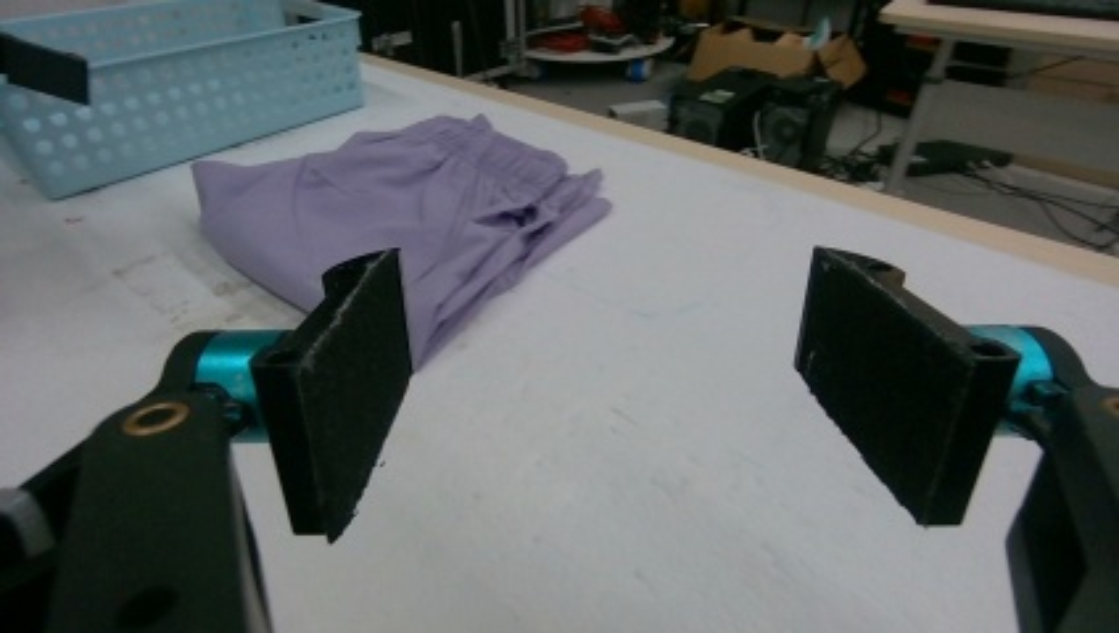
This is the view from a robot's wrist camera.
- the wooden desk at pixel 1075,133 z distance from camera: 1.409 m
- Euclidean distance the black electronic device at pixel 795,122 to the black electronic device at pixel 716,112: 0.251 m
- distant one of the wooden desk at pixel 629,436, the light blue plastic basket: the light blue plastic basket
